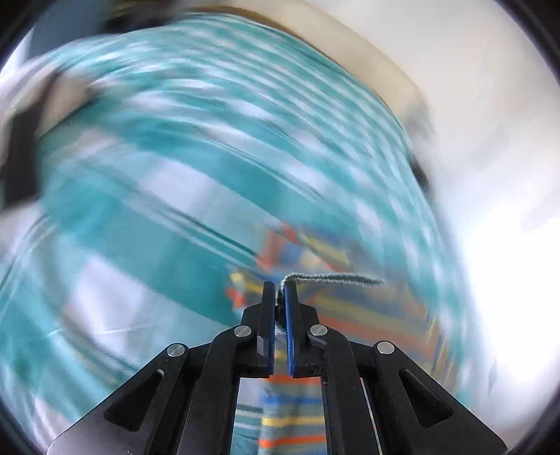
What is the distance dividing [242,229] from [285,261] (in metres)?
0.07

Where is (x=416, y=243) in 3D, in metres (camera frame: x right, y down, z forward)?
(0.426, 0.034, 0.559)

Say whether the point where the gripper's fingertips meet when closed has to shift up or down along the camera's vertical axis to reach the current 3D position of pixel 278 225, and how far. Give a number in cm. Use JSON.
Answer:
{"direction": "up", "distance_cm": 4.4}

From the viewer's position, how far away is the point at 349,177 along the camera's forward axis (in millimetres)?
515

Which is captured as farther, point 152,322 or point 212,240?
point 212,240

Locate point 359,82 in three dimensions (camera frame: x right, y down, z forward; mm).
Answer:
(558, -1008, 1120)

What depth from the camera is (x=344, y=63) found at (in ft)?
3.51

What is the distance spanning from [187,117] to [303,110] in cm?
46.3

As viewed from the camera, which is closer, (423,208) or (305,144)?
(305,144)

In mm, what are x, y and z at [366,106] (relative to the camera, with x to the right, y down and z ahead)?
(555, -770, 1084)

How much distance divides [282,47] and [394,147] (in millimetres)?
903

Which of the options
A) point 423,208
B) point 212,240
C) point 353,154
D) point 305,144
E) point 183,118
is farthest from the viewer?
point 423,208

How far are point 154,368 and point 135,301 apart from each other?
14.1 cm

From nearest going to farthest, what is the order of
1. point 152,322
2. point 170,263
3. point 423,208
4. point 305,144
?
point 152,322 < point 170,263 < point 305,144 < point 423,208

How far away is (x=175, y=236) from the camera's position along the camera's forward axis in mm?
212

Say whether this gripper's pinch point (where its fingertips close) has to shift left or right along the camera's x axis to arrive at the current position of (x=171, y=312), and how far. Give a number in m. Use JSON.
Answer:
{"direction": "left", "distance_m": 0.096}

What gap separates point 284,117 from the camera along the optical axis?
0.52 m

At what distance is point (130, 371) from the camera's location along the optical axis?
4.83 inches

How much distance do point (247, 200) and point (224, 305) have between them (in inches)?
5.80

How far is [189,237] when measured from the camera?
22.1cm

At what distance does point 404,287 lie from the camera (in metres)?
0.41

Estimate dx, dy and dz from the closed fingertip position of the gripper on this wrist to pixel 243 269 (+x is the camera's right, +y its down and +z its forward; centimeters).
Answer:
(-3.7, 0.6, 10.6)

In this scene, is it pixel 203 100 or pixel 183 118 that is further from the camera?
pixel 203 100

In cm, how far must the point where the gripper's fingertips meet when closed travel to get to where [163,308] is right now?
11.7

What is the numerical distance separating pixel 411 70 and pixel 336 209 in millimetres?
1665

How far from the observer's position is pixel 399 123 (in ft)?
4.11

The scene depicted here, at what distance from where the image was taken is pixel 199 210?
9.59 inches
